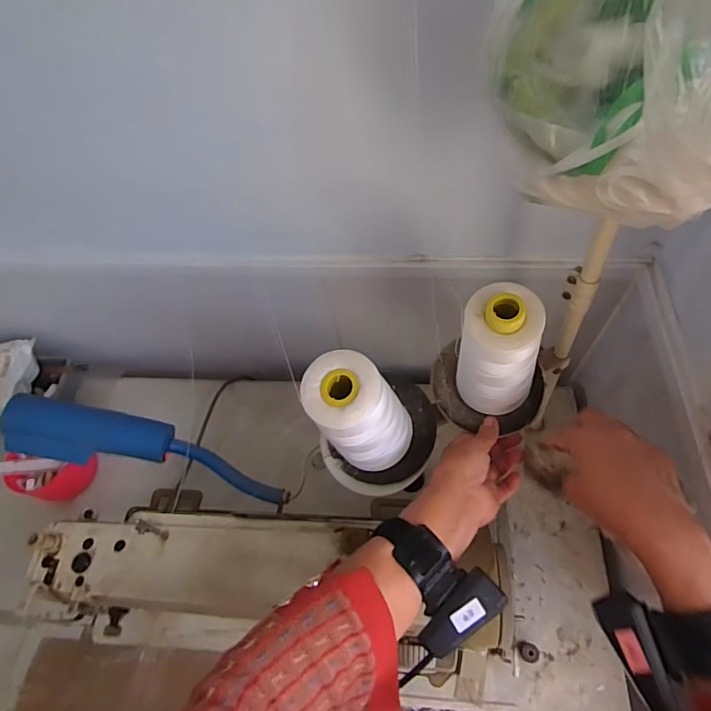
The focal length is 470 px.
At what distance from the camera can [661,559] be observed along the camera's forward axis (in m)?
0.317

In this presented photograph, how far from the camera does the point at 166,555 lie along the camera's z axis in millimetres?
495

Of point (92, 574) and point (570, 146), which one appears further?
point (92, 574)

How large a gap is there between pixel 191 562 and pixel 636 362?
21.69 inches

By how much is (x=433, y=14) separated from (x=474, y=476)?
44.5 cm

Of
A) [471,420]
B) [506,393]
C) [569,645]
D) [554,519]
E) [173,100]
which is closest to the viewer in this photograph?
[506,393]

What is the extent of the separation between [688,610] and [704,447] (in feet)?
0.630

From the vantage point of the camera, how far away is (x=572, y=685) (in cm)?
56.3

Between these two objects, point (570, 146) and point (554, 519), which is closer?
point (570, 146)

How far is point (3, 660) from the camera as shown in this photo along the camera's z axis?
66.6 centimetres

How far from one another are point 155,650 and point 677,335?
2.472 ft

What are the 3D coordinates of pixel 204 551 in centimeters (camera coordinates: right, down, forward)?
(-15.0, 19.7, 49.2)

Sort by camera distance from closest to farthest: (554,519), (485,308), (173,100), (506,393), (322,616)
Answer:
(322,616), (485,308), (506,393), (554,519), (173,100)

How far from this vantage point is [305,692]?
0.996 ft

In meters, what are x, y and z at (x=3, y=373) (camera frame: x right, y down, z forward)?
(-0.557, 0.027, 0.777)

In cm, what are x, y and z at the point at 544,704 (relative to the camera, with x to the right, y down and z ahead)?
(22.3, 40.6, 56.2)

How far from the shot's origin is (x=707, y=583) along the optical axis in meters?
0.300

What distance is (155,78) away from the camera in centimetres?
81.2

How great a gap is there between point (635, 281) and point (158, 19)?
828mm

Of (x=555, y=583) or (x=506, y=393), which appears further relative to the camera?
(x=555, y=583)

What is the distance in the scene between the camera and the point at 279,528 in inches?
19.70

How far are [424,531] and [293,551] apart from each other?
6.57 inches

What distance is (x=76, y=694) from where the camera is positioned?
2.149ft
